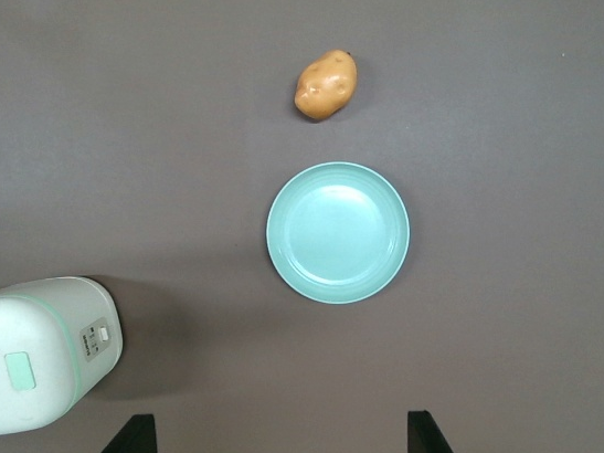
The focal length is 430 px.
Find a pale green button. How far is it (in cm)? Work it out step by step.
Pixel: (22, 377)
Edge pixels: (15, 353), (24, 389)
Span in the image = √((24 − 15)² + (389 − 353)²) = 37 px
Actual span ≈ 4.3 cm
Depth = focal length × actual span ÷ span in the image = 430 × 4.3 ÷ 37 = 50.0 cm
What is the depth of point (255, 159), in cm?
60.3
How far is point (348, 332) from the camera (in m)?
0.642
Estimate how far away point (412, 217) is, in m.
0.610
